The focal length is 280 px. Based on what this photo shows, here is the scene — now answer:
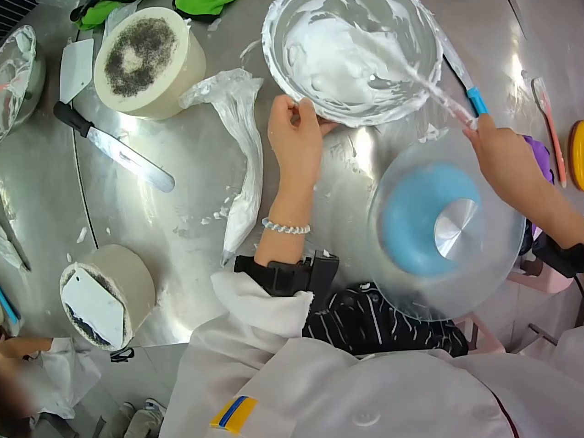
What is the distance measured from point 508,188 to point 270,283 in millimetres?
260

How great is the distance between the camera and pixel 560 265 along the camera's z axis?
208 mm

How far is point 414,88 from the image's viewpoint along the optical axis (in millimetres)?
335

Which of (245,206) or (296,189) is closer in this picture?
(296,189)

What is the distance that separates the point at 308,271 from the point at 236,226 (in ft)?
0.45

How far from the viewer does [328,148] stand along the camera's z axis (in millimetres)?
411

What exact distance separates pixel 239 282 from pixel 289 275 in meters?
0.05

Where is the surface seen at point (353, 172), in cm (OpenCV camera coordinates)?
(9.2, -7.0, 41.2)

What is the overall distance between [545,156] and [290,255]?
1.649ft

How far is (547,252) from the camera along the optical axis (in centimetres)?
21.8

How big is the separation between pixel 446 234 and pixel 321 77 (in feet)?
0.95

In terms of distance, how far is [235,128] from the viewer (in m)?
0.36

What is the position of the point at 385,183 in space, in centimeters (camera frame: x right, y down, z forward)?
(13.9, -5.4, 40.6)

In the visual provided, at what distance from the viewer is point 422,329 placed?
356mm

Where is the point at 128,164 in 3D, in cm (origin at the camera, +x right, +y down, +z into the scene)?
(-26.7, -8.5, 39.4)

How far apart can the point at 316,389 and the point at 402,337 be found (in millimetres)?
198

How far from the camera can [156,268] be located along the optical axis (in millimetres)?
432

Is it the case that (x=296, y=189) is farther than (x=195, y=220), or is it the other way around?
(x=195, y=220)

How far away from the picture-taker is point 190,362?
10.15 inches

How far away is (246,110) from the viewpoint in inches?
14.03
